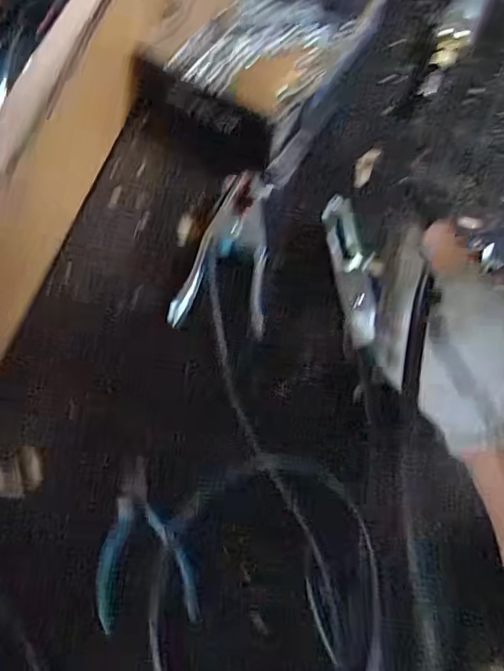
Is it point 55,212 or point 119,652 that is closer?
point 119,652

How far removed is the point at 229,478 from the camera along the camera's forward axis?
439mm

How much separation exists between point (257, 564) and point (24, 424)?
0.776 ft

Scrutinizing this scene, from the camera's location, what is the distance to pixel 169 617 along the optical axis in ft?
1.30

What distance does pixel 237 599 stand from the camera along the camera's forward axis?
40.9cm

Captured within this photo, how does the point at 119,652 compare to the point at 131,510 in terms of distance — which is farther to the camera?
the point at 131,510

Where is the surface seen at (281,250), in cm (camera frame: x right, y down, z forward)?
(2.8, -8.0, 50.1)

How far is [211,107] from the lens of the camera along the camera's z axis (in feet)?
1.77

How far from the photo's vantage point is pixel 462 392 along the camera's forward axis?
0.32 m

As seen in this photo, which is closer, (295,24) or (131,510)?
(131,510)

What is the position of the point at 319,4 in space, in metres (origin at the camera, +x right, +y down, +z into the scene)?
(0.078, -0.387, 0.623)

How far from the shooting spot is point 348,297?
43.3cm

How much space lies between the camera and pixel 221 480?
1.434 ft

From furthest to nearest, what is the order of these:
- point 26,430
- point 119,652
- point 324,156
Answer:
1. point 324,156
2. point 26,430
3. point 119,652

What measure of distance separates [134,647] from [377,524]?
0.671 ft

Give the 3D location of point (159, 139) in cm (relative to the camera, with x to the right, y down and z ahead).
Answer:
(-9.3, -19.8, 53.9)

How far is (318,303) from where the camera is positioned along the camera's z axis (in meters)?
0.49

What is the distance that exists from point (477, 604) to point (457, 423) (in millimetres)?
177

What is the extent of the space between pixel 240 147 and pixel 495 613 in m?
0.47

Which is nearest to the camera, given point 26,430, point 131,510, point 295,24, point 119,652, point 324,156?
point 119,652

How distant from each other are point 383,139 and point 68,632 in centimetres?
54.0

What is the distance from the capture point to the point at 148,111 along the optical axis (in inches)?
20.92

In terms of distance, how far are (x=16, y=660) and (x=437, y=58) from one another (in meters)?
0.68
